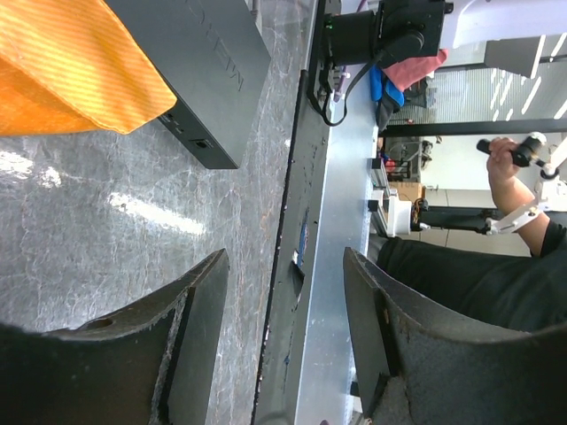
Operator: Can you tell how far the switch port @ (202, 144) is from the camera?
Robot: The z-distance from the camera to the switch port @ (202, 144) is 21.0 centimeters.
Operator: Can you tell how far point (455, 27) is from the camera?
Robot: The z-distance from the camera to point (455, 27) is 38.0 centimeters.
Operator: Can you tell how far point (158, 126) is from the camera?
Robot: The z-distance from the camera to point (158, 126) is 19.4 centimeters.
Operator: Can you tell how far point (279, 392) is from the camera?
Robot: The z-distance from the camera to point (279, 392) is 38.0 centimeters.
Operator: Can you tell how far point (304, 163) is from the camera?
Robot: The z-distance from the camera to point (304, 163) is 42.1 centimeters.
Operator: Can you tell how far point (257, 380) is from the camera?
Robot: The z-distance from the camera to point (257, 380) is 33.1 centimeters.
